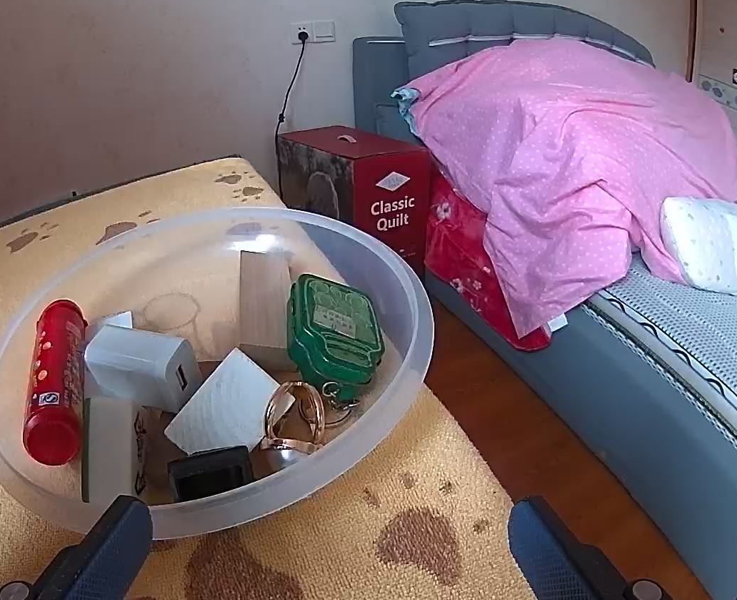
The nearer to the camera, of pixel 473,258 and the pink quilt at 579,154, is the pink quilt at 579,154.
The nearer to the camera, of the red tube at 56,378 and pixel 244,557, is pixel 244,557.
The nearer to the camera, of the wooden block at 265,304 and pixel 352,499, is pixel 352,499.
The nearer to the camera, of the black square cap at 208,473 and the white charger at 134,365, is the black square cap.
